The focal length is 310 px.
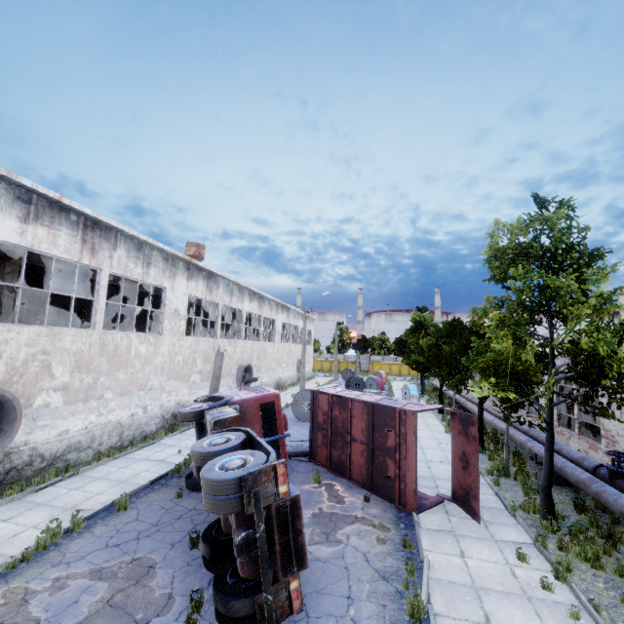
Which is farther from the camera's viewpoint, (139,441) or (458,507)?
(139,441)

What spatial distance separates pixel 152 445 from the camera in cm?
1526

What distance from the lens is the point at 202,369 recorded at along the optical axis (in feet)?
67.9

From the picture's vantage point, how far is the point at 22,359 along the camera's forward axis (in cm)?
1043

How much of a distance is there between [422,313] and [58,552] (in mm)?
45404

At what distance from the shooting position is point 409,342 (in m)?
25.5

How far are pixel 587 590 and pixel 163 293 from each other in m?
19.0

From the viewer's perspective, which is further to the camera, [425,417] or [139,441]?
[425,417]

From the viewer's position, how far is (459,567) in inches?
288

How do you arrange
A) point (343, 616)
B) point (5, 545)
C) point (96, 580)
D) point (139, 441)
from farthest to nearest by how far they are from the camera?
point (139, 441) > point (5, 545) > point (96, 580) > point (343, 616)

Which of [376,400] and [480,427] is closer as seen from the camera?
[376,400]

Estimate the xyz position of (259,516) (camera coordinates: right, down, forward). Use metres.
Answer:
(-0.88, 3.44, 5.26)

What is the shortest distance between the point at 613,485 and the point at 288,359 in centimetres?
3175

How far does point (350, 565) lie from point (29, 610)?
630cm

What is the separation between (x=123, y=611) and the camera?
19.0ft

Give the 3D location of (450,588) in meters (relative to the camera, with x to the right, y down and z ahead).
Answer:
(2.97, 5.91, 6.67)

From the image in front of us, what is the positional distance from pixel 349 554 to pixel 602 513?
8.88m

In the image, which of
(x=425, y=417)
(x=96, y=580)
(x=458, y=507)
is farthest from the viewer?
(x=425, y=417)

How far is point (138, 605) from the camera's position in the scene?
234 inches

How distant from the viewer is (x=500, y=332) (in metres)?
10.2

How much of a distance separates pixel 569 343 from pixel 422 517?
701 cm

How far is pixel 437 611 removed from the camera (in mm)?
6055

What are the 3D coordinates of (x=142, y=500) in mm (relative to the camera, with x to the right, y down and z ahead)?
(-5363, 5981, 9891)
